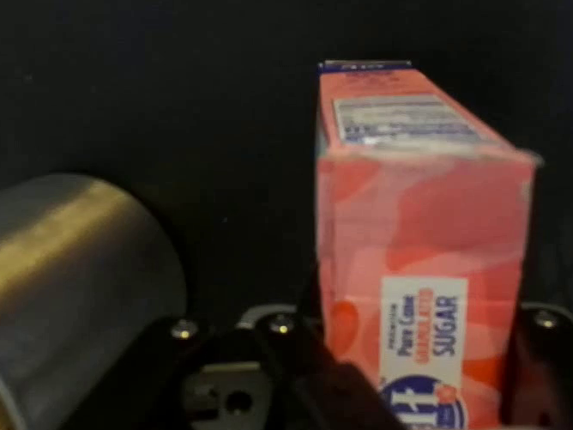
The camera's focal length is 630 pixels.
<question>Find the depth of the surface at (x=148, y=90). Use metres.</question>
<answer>0.333 m</answer>
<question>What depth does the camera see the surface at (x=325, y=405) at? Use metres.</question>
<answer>0.093 m</answer>
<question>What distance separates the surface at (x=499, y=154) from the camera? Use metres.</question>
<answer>0.124 m</answer>
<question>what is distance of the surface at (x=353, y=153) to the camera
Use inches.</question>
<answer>5.1 in</answer>
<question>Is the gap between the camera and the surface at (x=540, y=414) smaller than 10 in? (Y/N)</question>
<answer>Y</answer>
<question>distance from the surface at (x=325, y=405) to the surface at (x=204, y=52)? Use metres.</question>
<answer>0.257 m</answer>
